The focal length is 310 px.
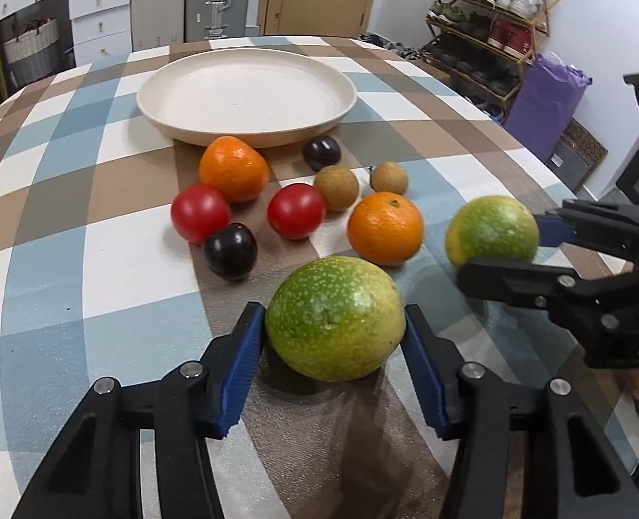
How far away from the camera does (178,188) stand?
0.665 feet

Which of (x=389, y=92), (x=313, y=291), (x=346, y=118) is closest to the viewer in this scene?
(x=313, y=291)

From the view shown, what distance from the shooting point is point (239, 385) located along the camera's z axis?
8.4 centimetres

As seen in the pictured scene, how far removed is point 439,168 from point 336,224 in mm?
134

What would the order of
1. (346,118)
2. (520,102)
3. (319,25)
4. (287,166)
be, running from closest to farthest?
(287,166)
(346,118)
(520,102)
(319,25)

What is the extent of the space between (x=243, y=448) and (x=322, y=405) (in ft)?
0.13

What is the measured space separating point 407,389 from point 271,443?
0.225 ft

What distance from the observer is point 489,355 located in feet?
0.47

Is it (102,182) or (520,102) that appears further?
(520,102)

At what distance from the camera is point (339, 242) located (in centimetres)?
19.4

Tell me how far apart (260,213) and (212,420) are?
15.1cm

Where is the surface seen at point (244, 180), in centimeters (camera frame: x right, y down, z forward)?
(-4.5, -4.7, 17.7)

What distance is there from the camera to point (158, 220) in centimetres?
18.2

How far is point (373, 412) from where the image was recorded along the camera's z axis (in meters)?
0.13

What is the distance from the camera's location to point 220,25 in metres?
1.34

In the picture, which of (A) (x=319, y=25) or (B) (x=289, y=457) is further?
(A) (x=319, y=25)

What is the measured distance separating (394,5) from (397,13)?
3.60 inches

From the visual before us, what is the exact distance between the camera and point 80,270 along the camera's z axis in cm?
14.9

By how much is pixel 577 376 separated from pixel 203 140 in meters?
0.31

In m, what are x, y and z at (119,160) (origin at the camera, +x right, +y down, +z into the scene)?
(-0.169, -0.078, 0.211)

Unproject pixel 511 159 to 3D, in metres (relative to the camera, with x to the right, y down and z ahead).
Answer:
(0.232, -0.116, 0.306)

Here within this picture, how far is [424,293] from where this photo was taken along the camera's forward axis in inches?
6.75

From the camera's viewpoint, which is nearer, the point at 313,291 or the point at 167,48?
the point at 313,291
